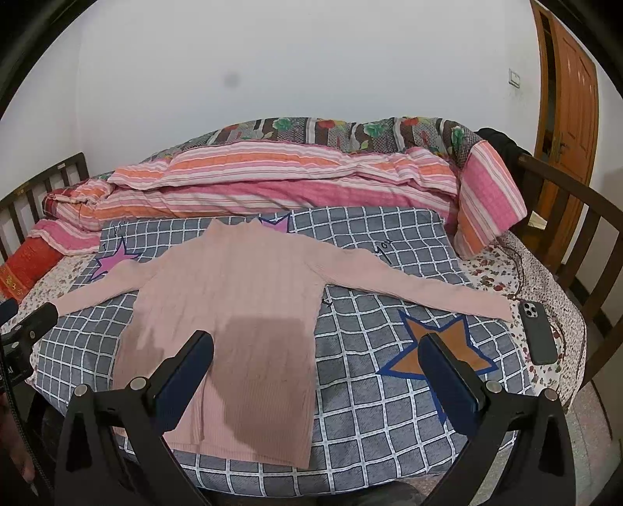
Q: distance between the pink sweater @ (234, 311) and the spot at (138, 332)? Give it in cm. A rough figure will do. 18
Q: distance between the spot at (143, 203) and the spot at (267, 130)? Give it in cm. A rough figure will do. 43
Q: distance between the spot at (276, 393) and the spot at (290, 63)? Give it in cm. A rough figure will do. 88
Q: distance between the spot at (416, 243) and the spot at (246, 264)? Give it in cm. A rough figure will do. 38
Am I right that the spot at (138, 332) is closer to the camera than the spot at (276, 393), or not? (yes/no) No.
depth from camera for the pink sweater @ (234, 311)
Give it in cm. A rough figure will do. 37
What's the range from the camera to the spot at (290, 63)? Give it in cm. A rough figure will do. 58
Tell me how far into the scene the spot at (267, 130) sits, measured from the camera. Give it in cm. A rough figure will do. 62
